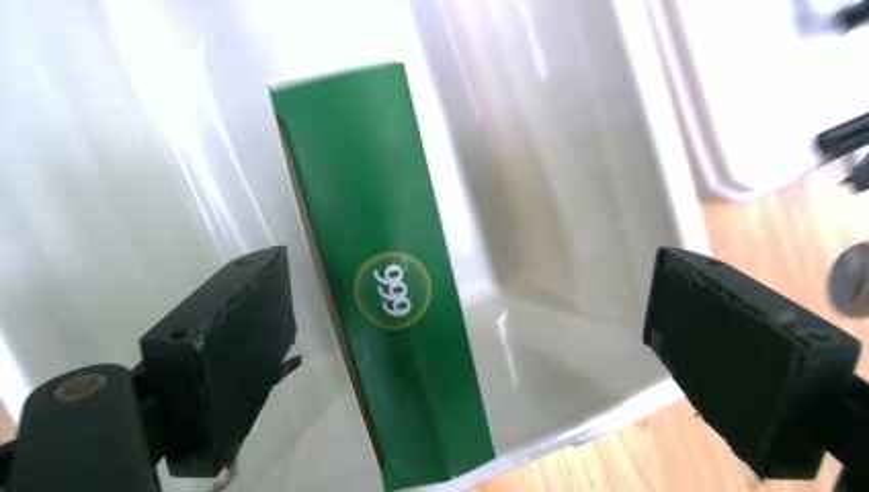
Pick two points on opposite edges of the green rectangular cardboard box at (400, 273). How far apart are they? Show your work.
Actual size: about 2.7 cm
Edges: (330, 291), (449, 261)
Size in pixels = sqrt((449 - 330)^2 + (291 - 261)^2) = 123 px
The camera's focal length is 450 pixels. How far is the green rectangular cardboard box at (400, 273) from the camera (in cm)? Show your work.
Distance from the camera = focal length * actual size / size in pixels = 450 * 2.7 / 123 = 9.9 cm
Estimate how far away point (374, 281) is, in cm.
9.7
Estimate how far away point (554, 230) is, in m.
0.239
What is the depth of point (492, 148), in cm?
23.5
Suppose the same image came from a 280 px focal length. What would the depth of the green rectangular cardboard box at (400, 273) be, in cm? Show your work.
Distance from the camera = focal length * actual size / size in pixels = 280 * 2.7 / 123 = 6.1 cm
